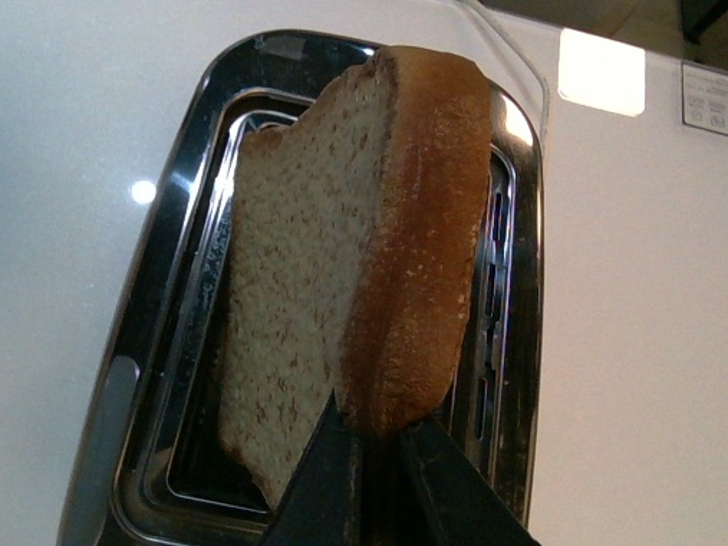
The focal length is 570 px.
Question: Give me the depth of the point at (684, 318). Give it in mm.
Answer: Around 471 mm

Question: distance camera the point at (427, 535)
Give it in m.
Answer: Around 0.071 m

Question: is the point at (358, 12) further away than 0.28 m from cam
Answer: Yep

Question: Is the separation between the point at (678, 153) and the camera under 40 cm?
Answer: Nope

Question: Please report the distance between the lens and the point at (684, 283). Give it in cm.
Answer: Around 48.2 cm

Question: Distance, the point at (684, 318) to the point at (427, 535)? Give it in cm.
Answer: Around 47.1 cm

